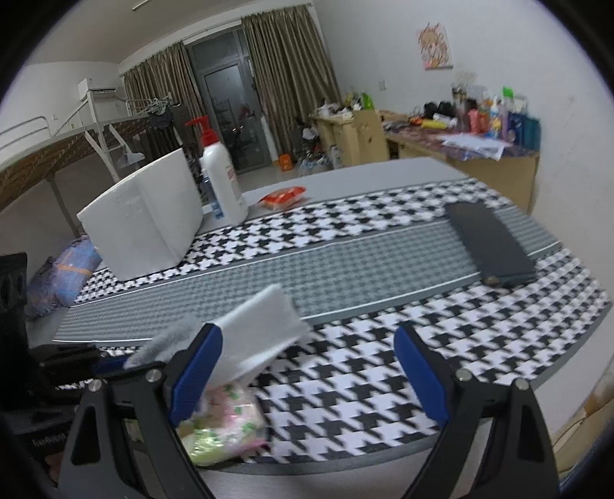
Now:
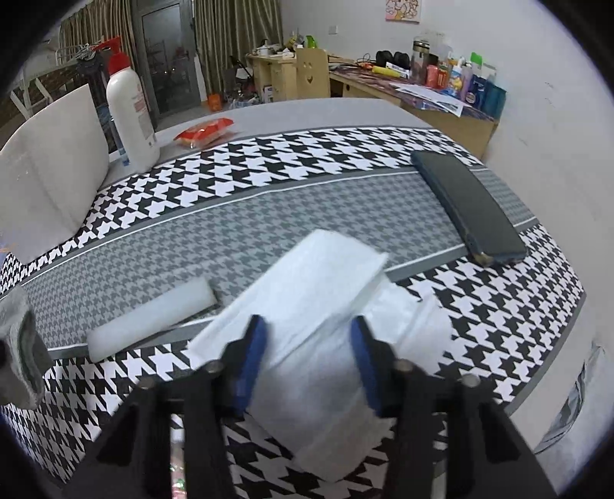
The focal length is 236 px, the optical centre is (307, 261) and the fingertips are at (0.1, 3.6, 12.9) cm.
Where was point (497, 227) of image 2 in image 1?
[508, 256]
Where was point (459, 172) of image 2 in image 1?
[482, 216]
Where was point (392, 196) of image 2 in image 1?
[423, 242]
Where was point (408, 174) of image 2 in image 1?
[439, 224]
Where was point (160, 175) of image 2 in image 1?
[250, 229]
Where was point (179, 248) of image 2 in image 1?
[269, 279]
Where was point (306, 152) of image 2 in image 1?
[361, 214]
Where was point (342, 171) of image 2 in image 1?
[387, 227]
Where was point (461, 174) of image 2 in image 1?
[483, 217]
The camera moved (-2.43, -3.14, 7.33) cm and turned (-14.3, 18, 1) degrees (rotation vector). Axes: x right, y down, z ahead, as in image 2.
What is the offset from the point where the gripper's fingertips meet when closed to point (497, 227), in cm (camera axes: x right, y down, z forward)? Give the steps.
In image 1: (508, 256)
Lens distortion: too large to triangulate
Estimated depth: about 16.3 cm
Right of the camera: about 17.5 cm
Down from the camera: about -3.1 cm
Offset = (right, down, depth) - fingertips = (17.5, -3.1, 16.3) - (0.1, 3.6, 12.9) = (17.4, -6.7, 3.4) cm
Between the fingers? no
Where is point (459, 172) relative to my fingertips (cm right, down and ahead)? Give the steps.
In image 1: (482, 216)
Lens distortion: too large to triangulate
Estimated depth: about 21.4 cm
Right of the camera: about 17.4 cm
Down from the camera: about -10.1 cm
Offset = (right, down, depth) - fingertips = (17.4, -10.1, 21.4) - (0.1, 3.6, 12.9) = (17.3, -13.7, 8.5) cm
Between the fingers? no
